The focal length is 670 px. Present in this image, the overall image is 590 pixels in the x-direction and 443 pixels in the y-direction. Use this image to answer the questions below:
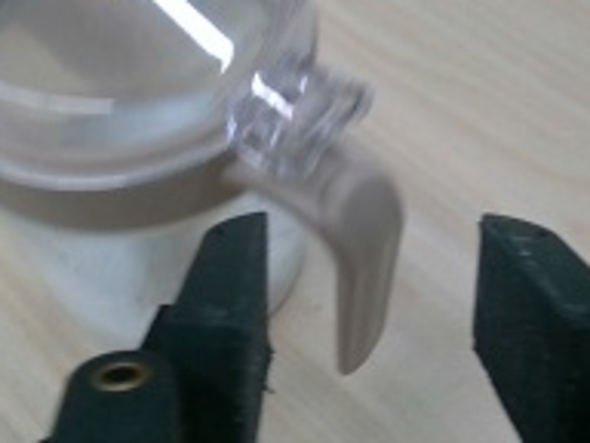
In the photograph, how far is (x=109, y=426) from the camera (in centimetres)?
6.2

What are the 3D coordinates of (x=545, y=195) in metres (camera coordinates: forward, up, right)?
(0.225, 0.009, 0.086)

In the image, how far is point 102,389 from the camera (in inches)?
2.63

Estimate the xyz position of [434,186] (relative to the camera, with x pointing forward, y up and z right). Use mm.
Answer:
(226, 12, 48)

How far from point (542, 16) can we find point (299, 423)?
18.9 cm

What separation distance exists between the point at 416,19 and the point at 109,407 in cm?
23.3

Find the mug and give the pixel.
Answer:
(112, 87)

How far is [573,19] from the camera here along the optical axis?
26.7 cm

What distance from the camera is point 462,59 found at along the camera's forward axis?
10.04 inches

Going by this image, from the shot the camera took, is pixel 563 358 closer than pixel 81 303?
Yes

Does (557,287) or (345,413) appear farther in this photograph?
(345,413)

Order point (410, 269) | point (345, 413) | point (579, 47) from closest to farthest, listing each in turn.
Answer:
point (345, 413) < point (410, 269) < point (579, 47)

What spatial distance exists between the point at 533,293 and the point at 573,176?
0.167 meters

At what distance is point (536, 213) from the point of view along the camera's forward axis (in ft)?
0.727

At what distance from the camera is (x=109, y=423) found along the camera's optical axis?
62mm

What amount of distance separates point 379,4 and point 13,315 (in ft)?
0.584

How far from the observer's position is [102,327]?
19.9 cm

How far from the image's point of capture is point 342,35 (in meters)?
0.259
